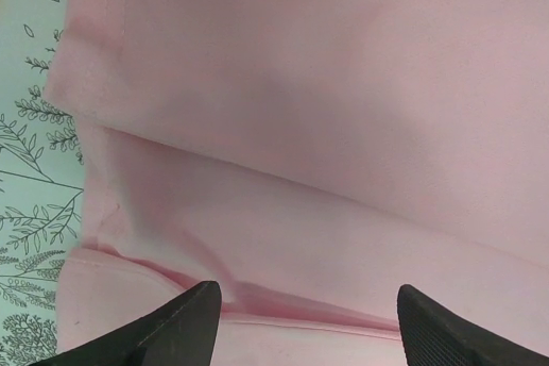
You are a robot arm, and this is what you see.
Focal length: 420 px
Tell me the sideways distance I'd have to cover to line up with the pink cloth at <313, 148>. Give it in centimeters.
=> 0.3 centimeters to the right, roughly.
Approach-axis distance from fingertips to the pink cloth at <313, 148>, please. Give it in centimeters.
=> Approx. 6.1 centimeters.
